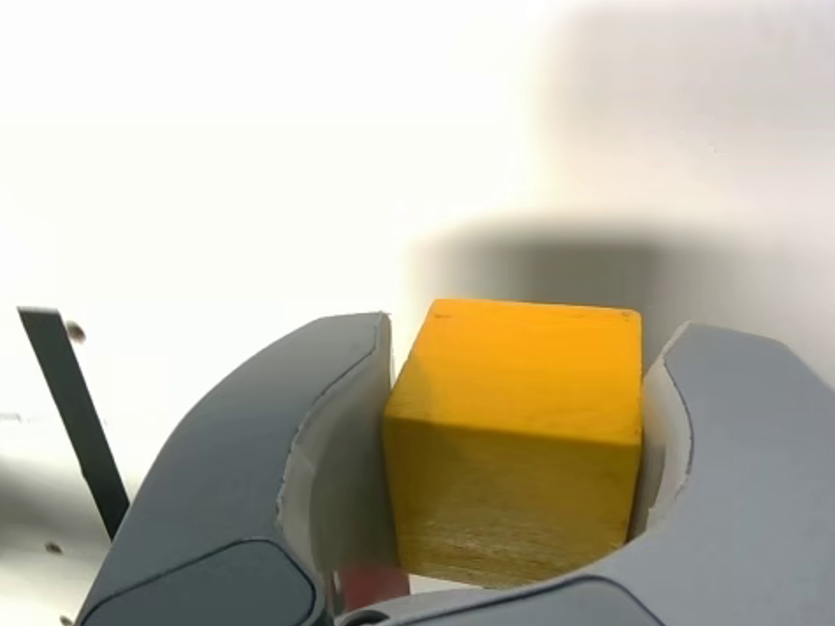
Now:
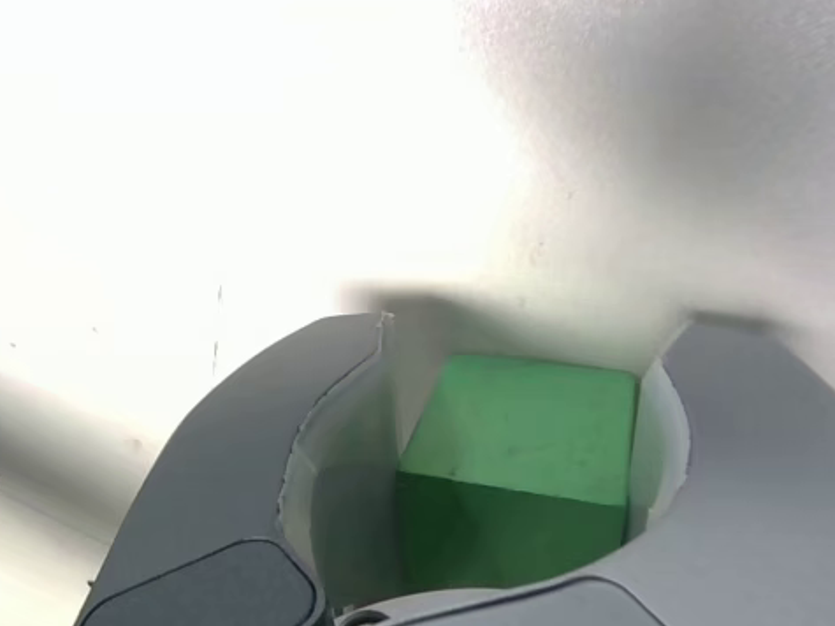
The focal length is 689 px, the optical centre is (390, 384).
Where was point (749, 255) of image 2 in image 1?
[559, 238]
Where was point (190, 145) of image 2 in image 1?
[239, 286]
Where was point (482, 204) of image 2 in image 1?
[408, 262]
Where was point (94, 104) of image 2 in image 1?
[180, 283]
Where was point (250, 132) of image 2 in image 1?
[270, 268]
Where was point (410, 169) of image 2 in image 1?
[363, 257]
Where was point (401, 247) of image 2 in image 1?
[374, 302]
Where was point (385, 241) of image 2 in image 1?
[365, 302]
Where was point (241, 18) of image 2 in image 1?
[248, 211]
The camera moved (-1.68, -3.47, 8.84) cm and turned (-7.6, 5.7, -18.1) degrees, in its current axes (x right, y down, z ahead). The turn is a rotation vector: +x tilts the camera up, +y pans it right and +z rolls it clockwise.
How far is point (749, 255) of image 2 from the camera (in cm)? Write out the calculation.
Match in image 1: (559, 238)
Lens distortion: small
With the camera's turn undone = (559, 238) rotated by (7.6, -5.7, 18.1) degrees = (544, 196)
Parallax in x = 544 − 749 = -205 px
Pixels from centre = 544 − 390 = 154 px
Depth = (focal length × move right − pixels from centre × move ahead) ÷ parallax = (689 × (-1.68) − 154 × 8.84) ÷ (-205) = (-1157.52 − 1361.36) ÷ (-205) = -2518.88 ÷ (-205) = 12.3 cm
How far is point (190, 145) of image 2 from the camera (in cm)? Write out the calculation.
Match in image 1: (239, 286)
Lens distortion: small
With the camera's turn undone = (239, 286) rotated by (7.6, -5.7, 18.1) degrees = (216, 132)
Parallax in x = 216 − 190 = 26 px
Pixels from centre = 216 − 390 = -174 px
Depth = (focal length × move right − pixels from centre × move ahead) ÷ parallax = (689 × (-1.68) − (-174) × 8.84) ÷ 26 = (-1157.52 − (-1538.16)) ÷ 26 = 380.64 ÷ 26 = 14.6 cm
